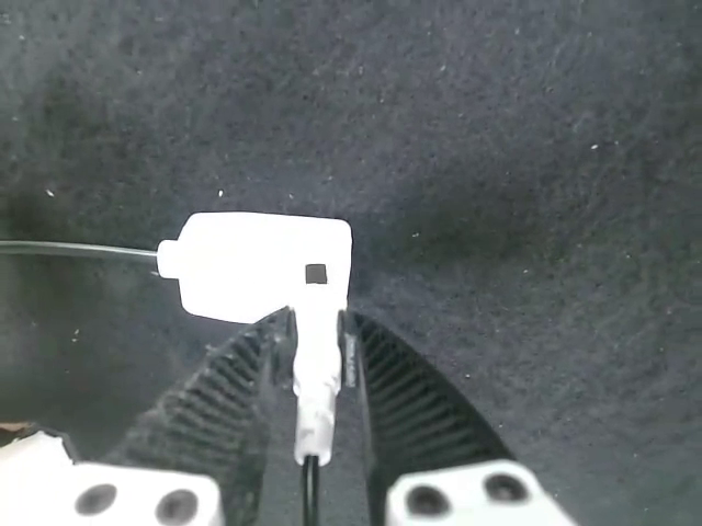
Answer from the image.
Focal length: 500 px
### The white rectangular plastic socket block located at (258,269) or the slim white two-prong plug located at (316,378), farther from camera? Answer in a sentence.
My answer is the white rectangular plastic socket block.

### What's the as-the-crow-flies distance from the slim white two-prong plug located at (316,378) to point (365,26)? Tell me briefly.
Just about 0.084 m.

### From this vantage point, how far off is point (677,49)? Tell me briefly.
Roughly 0.118 m from the viewpoint.

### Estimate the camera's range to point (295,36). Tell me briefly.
Depth: 0.119 m.

